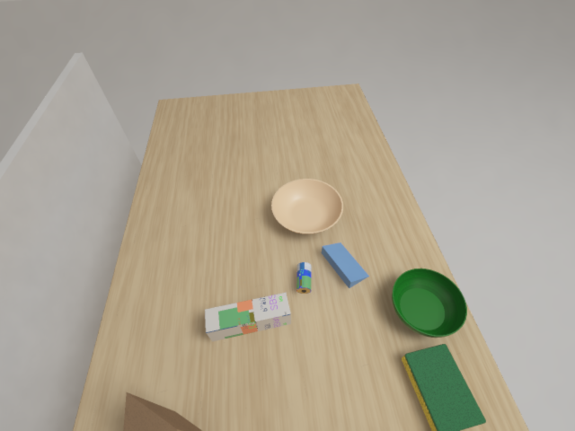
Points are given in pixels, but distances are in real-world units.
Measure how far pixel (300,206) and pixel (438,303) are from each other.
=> 13 inches
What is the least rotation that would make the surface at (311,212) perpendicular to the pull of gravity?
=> 0 degrees
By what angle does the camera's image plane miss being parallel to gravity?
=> 52 degrees
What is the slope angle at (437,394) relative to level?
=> 0 degrees
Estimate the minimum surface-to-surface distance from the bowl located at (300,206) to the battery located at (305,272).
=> 2 inches
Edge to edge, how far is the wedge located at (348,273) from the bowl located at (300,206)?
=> 1 inch
